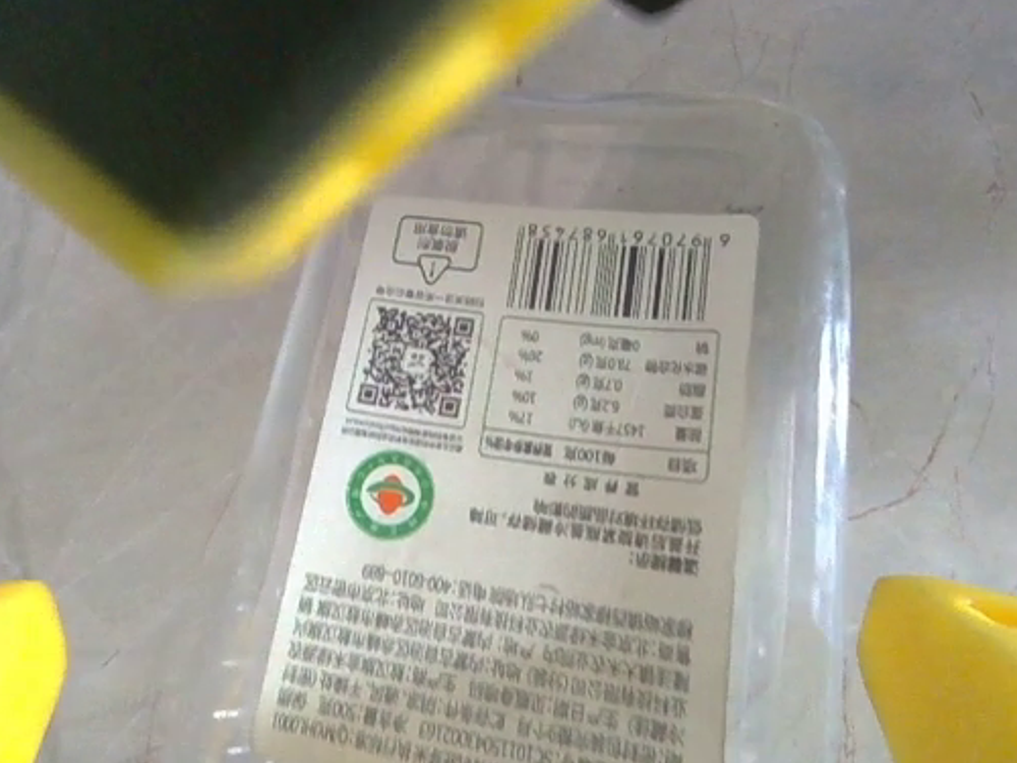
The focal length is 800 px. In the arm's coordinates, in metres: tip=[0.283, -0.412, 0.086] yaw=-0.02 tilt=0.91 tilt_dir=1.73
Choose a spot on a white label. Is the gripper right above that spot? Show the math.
White label: pixel (584, 625)
Going straight down, the gripper lands at: (538, 650)
Gap right in the picture ≈ 0.009 m
Gap up in the picture ≈ 0.004 m
Picture right, in the arm's axes = (cos(yaw), sin(yaw)) = (cos(-0.02), sin(-0.02)) = (1.000, -0.020)
Picture up, in the arm's axes = (-sin(yaw), cos(yaw)) = (0.020, 1.000)
Move = gap right × picture right + gap up × picture up = 0.009 × (1.000, -0.020) + 0.004 × (0.020, 1.000) = (0.009, 0.004) m
Goal = tip + move = (0.283, -0.412) + (0.009, 0.004) = (0.292, -0.408) m
Length of the move = √(0.009² + 0.004²) = 0.010 m
Lined up (within 0.02 m)? 0.010 < 0.02, so yes
